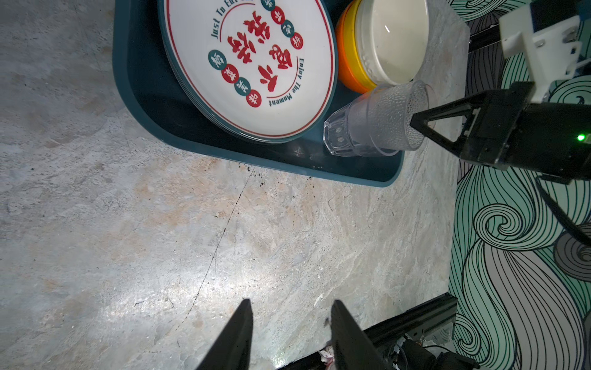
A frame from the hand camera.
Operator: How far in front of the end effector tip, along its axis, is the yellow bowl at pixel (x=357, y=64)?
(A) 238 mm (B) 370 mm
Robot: A
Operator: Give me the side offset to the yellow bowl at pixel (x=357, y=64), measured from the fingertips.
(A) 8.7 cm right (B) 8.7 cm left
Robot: A
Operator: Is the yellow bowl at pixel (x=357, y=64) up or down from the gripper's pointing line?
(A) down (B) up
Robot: B
